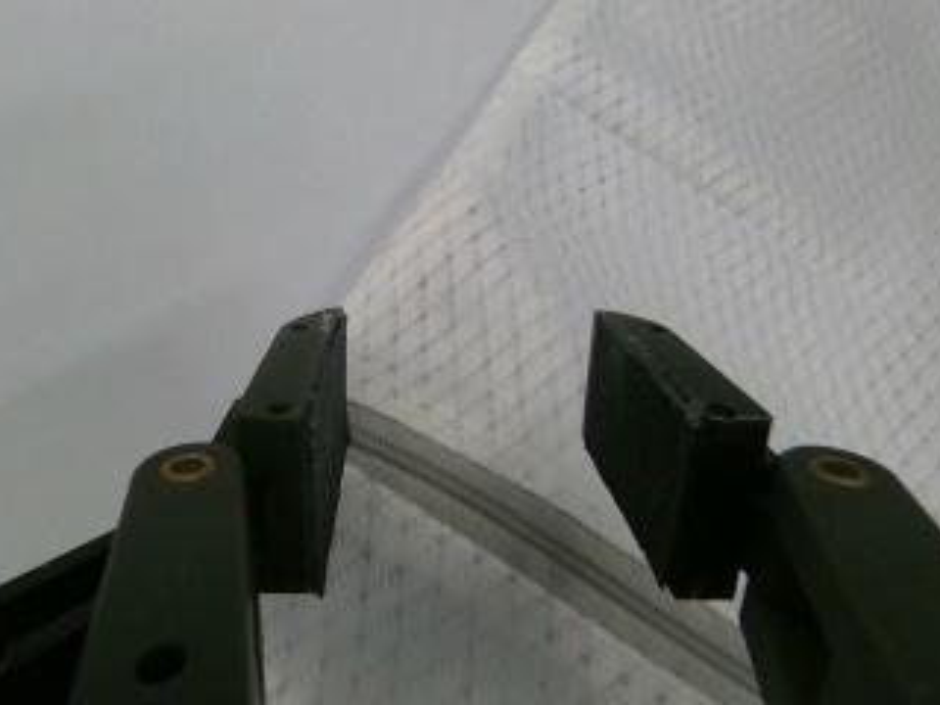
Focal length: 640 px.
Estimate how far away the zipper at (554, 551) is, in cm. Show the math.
Physical size ~ 1.4 cm
Edge pixels: (535, 582), (575, 521)
Size in the image = sqrt((575 - 535)**2 + (582 - 521)**2) = 73 px
Distance = focal length * physical size / size in the image = 640 * 1.4 / 73 = 12.3 cm
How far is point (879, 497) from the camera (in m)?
0.065
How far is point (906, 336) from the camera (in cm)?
17.9
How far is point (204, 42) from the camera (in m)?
0.162
